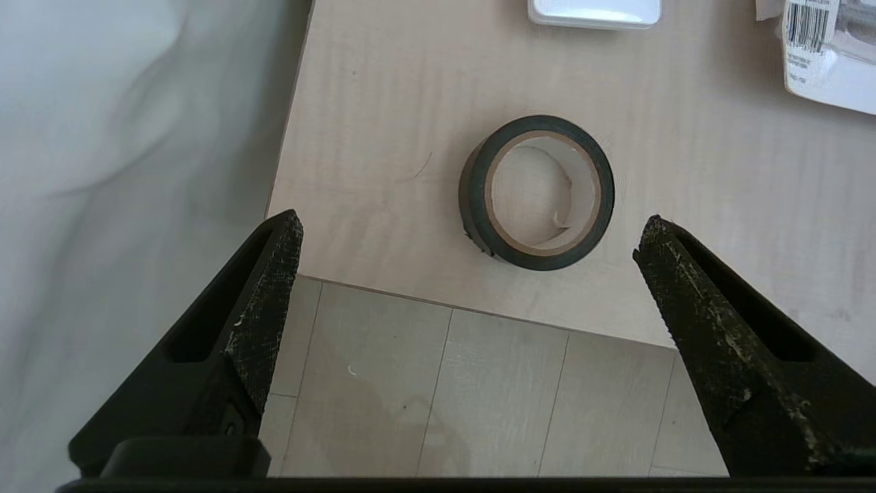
**Question:** I'd like to know the width of the tape roll at (543,132).
A. 4 centimetres
B. 6 centimetres
**Answer:** B.

**Question:** what depth is the tape roll at (543,132) at
A. 8 centimetres
B. 4 centimetres
C. 16 centimetres
D. 2 centimetres
**Answer:** C.

